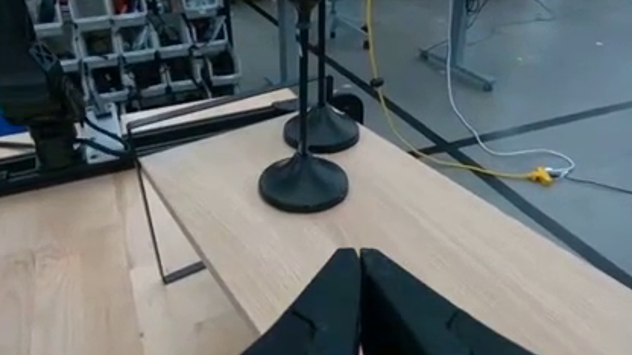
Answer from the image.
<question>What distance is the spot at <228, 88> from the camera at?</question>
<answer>I'd estimate 2415 millimetres.</answer>
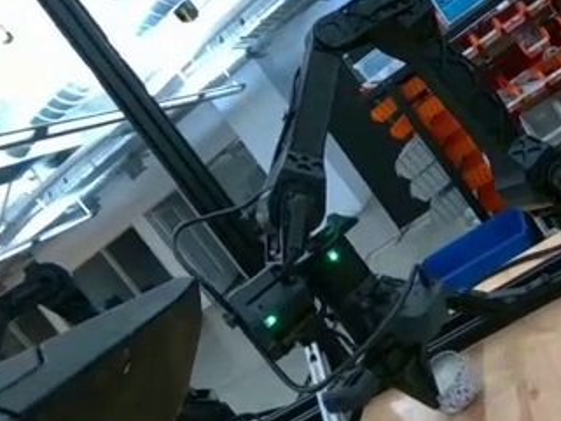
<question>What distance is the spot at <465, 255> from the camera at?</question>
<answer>I'd estimate 2561 millimetres.</answer>
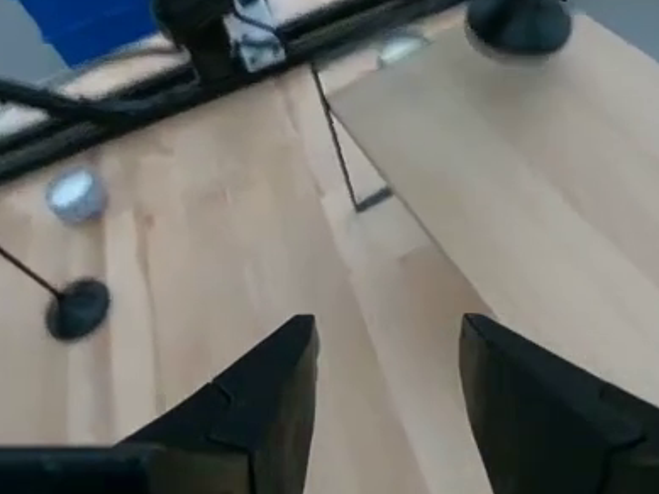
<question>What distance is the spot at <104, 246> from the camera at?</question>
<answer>I'd estimate 592 millimetres.</answer>
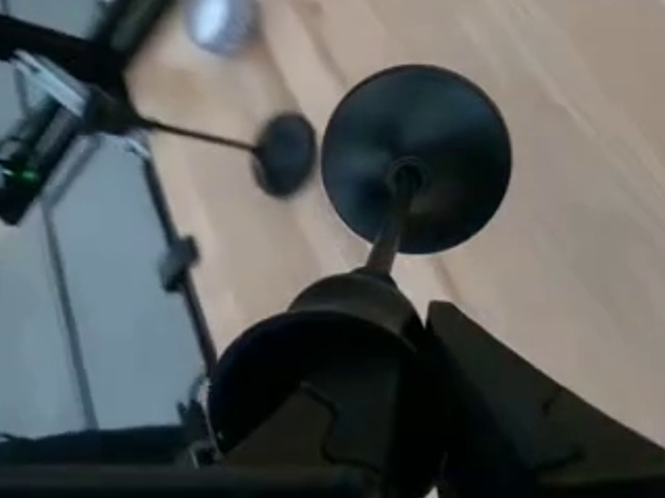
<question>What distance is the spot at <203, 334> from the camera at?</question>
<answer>I'd estimate 598 millimetres.</answer>
